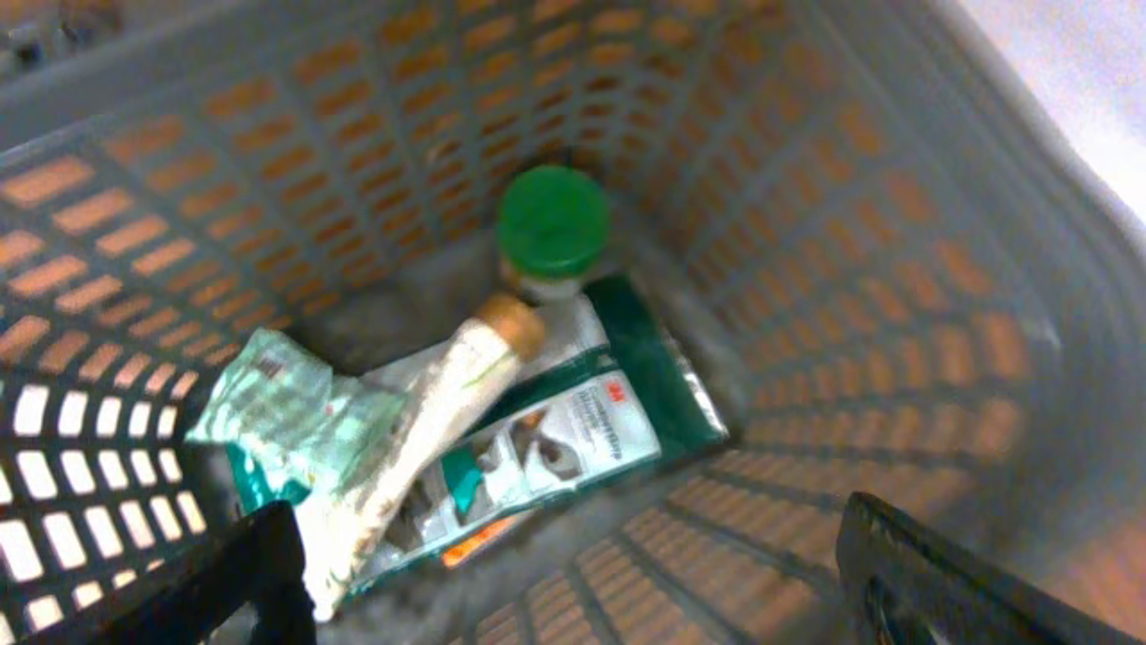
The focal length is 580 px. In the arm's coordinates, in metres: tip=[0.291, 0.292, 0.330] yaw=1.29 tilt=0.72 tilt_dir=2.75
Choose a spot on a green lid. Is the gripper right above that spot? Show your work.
Green lid: pixel (555, 205)
Where the gripper would land: (529, 493)
Offset right in the picture ~ 0.012 m
Offset up in the picture ~ 0.176 m
Picture right, in the arm's axes = (cos(yaw), sin(yaw)) = (cos(1.29), sin(1.29)) = (0.277, 0.961)
Picture up, in the arm's axes = (-sin(yaw), cos(yaw)) = (-0.961, 0.277)
Move = offset right * picture right + offset up * picture up = 0.012 * (0.277, 0.961) + 0.176 * (-0.961, 0.277) = (-0.166, 0.060) m
Target = tip + move = (0.291, 0.292) + (-0.166, 0.060) = (0.125, 0.352) m
Distance to move = sqrt((-0.166)**2 + 0.060**2) = 0.177 m
Lined up (within 0.02 m)? 0.177 >= 0.02, so no
